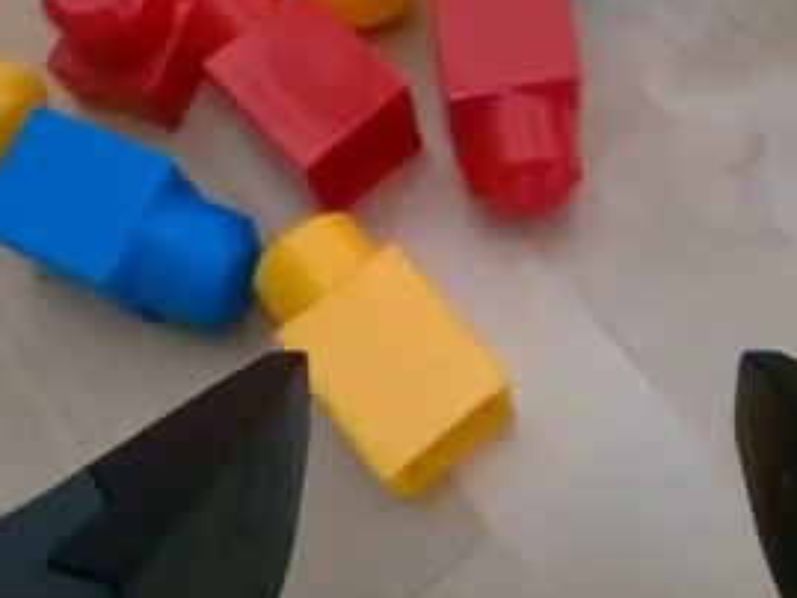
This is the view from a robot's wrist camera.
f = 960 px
true length of the blue block at [87, 202] - 62 mm
estimated width of the blue block at [87, 202] - 31 mm
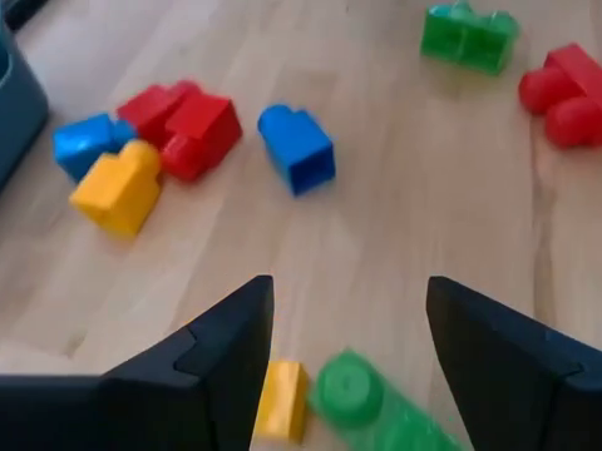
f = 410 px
estimated width of the yellow brick at [114, 196] - 44 mm
